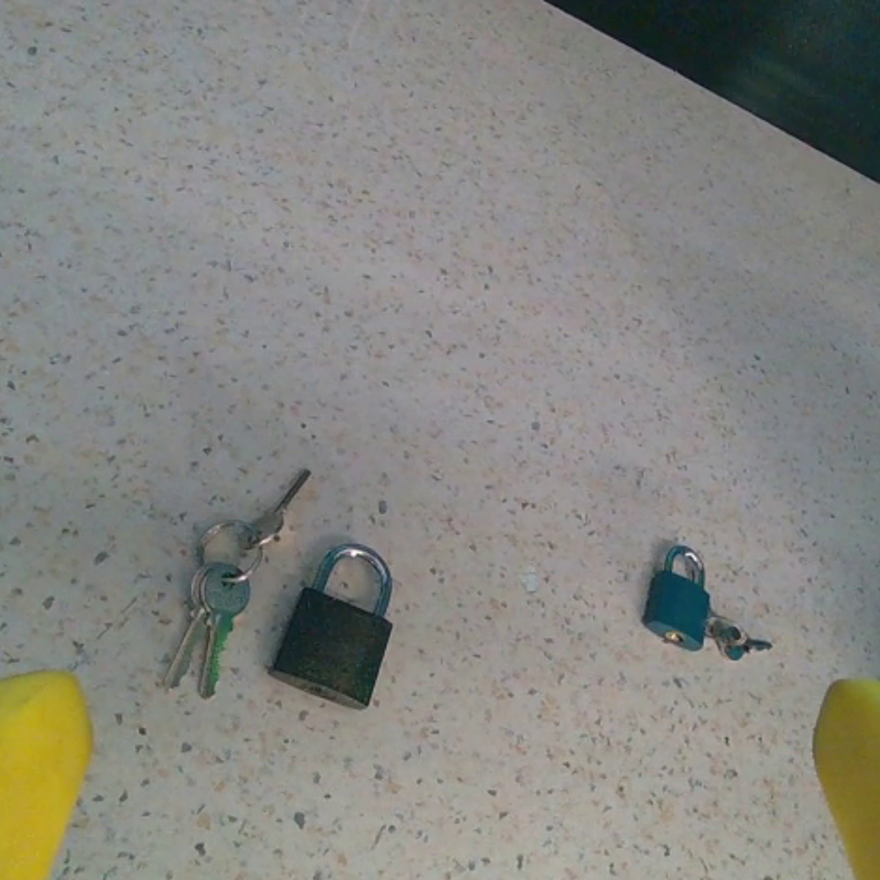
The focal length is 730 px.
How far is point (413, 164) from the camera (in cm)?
36.1
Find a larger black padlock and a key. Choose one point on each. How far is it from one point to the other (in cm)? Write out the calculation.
Larger black padlock: at (333, 648), depth ~ 22.4 cm
Key: at (220, 590), depth ~ 22.5 cm
Difference across the image ~ 3.9 cm
Depth difference = 22.5 - 22.4 = 0.1 cm
Distance = sqrt(difference across the image**2 + depth difference**2) = sqrt(3.9**2 + 0.1**2) = 3.9 cm
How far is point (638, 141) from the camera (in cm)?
46.3
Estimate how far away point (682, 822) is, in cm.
26.1
